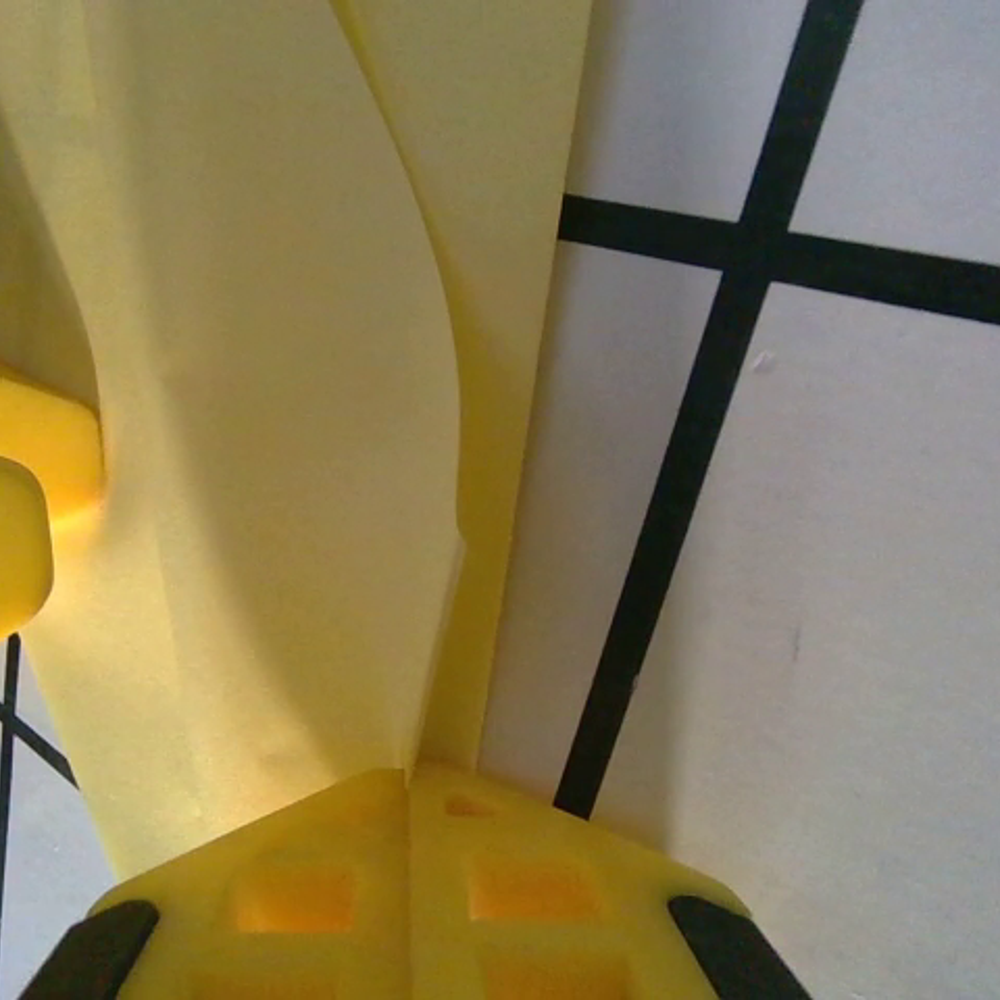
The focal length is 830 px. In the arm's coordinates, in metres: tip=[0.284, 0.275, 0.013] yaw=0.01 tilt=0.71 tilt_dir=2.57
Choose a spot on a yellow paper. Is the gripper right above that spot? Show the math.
Yellow paper: at (205, 219)
Where the gripper would land: (419, 802)
Error right in the picture ≈ -0.027 m
Error up in the picture ≈ 0.069 m
Picture right, in the arm's axes = (cos(yaw), sin(yaw)) = (cos(0.01), sin(0.01)) = (1.000, 0.010)
Picture up, in the arm's axes = (-sin(yaw), cos(yaw)) = (-0.010, 1.000)
Move = error right · picture right + error up · picture up = -0.027 · (1.000, 0.010) + 0.069 · (-0.010, 1.000) = (-0.028, 0.069) m
New position = tip + move = (0.284, 0.275) + (-0.028, 0.069) = (0.256, 0.344) m
Distance to move = √((-0.028)² + 0.069²) = 0.074 m
Lined up (within 0.02 m)? 0.074 ≥ 0.02, so no
